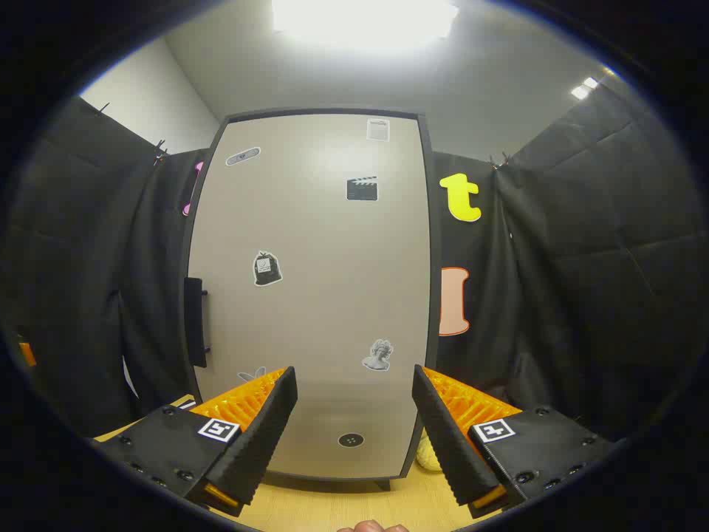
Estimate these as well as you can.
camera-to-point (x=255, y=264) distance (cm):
31.6
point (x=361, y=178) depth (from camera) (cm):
33.3
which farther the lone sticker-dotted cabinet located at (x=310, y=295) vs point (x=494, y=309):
point (x=494, y=309)
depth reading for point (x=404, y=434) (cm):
29.3
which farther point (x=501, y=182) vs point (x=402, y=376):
point (x=501, y=182)
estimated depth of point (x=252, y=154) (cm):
33.8
